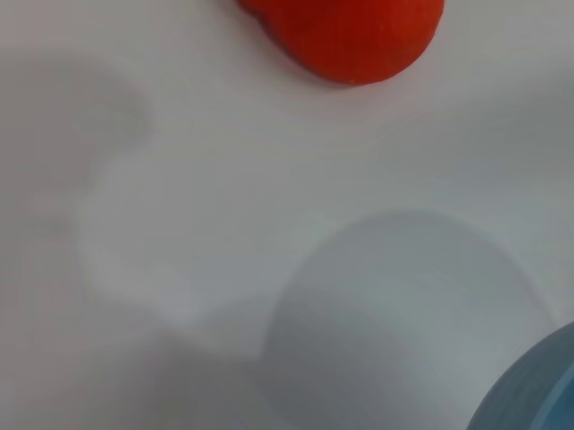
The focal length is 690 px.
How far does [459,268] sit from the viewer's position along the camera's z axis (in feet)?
0.99

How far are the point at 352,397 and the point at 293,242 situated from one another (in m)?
0.07

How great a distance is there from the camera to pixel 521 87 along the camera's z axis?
1.127 ft

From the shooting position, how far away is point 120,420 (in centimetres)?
23.7

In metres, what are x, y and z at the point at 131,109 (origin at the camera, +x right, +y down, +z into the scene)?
(-0.060, -0.041, 0.267)

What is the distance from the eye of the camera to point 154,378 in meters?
0.24

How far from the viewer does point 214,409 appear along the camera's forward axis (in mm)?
249

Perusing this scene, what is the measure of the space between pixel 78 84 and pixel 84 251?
0.07m

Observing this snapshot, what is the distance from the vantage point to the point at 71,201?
25.0 cm

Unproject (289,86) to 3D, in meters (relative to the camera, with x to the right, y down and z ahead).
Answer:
(0.001, -0.055, 0.296)

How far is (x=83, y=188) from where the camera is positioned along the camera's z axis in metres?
0.25

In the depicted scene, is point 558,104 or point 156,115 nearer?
point 156,115

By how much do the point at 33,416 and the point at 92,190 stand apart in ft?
0.27

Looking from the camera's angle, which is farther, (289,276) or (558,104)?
(558,104)

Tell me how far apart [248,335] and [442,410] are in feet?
0.29

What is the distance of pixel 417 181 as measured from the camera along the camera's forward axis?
0.31m

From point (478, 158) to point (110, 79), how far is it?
169 mm

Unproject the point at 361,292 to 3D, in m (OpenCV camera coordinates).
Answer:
(0.031, 0.032, 0.283)

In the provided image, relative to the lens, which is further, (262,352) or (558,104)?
(558,104)

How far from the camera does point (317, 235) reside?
0.927ft

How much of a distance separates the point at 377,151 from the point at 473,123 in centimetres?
5.5
